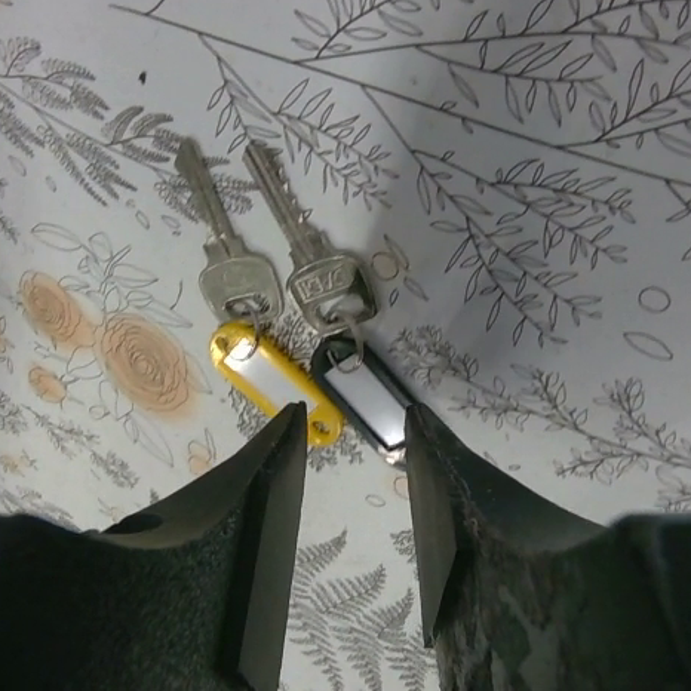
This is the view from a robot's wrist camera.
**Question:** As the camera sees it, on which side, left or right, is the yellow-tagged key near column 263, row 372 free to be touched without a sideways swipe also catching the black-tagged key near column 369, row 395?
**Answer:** left

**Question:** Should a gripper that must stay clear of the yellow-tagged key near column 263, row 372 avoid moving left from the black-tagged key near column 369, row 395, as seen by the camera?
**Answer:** yes

